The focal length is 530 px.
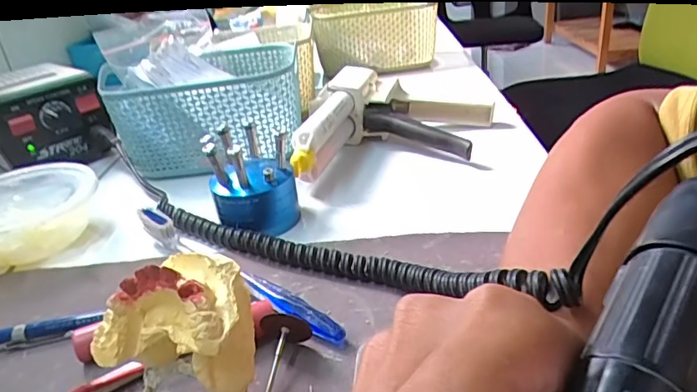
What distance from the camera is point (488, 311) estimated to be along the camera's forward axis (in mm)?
122

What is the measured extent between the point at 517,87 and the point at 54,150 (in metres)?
1.397

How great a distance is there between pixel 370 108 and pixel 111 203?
0.816 ft

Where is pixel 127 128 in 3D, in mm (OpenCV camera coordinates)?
(-184, -56, 436)

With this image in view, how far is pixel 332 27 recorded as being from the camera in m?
0.630

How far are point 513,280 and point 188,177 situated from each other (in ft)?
1.077

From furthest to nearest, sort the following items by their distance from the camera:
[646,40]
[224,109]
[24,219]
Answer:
[646,40]
[224,109]
[24,219]

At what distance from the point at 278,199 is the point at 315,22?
1.225ft

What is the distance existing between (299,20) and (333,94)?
0.205 meters

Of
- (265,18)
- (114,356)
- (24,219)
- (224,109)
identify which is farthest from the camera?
(265,18)

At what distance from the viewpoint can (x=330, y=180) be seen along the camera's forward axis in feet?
1.367

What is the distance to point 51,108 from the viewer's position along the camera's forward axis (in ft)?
1.565

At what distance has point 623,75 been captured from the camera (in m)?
1.465

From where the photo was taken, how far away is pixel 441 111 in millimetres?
482

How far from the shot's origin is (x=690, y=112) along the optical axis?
299 millimetres

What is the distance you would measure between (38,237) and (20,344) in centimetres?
10.9

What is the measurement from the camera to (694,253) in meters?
0.134

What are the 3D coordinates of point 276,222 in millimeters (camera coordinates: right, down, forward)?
(-49, 18, 360)

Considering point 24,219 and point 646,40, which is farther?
point 646,40

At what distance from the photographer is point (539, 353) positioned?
0.386ft

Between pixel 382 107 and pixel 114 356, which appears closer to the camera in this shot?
pixel 114 356

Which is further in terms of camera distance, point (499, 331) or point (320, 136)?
point (320, 136)

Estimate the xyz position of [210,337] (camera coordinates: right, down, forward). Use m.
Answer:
(-0.048, 0.049, 0.182)
